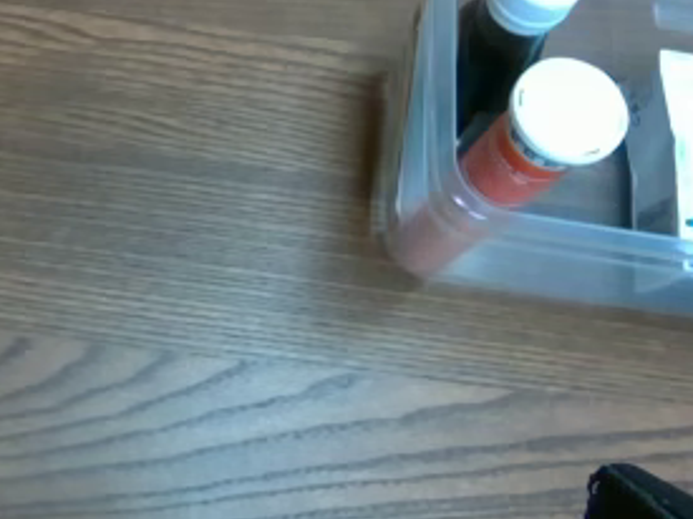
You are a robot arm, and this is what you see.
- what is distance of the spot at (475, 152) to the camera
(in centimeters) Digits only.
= 29.5
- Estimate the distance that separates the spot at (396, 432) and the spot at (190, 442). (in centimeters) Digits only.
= 8.7
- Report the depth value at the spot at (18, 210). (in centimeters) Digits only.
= 34.3
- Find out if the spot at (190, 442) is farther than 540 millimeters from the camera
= No.
